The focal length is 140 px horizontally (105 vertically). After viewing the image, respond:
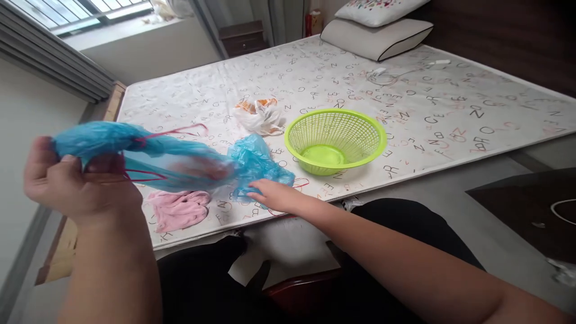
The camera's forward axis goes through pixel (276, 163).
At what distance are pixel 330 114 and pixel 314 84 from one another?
559 mm

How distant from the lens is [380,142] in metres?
0.341

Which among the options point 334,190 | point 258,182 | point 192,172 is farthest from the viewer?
point 334,190

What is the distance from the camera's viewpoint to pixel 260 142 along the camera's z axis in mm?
529

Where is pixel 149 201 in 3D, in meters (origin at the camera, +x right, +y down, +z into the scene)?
(-0.483, 0.194, 0.531)

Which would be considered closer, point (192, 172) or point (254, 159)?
point (192, 172)

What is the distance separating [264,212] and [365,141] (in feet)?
1.498

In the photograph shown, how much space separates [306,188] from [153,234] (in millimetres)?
617

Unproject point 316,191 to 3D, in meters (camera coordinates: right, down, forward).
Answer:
(0.147, 0.141, 0.513)

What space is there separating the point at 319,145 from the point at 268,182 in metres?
0.368

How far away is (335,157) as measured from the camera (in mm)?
567

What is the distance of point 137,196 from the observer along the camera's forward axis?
23.6 centimetres

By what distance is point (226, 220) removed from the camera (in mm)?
511

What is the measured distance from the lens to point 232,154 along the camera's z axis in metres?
0.540

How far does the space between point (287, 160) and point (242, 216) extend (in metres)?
0.330

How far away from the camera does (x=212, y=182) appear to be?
1.406 feet

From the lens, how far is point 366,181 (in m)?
0.509

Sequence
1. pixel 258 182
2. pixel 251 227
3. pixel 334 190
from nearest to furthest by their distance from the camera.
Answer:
pixel 258 182, pixel 334 190, pixel 251 227

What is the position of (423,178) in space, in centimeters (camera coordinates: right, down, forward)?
(111.3, 15.7, 105.5)

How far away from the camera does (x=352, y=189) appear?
0.502m

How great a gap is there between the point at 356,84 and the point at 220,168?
913mm

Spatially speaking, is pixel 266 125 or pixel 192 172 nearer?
pixel 192 172

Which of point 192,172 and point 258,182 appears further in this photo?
point 192,172
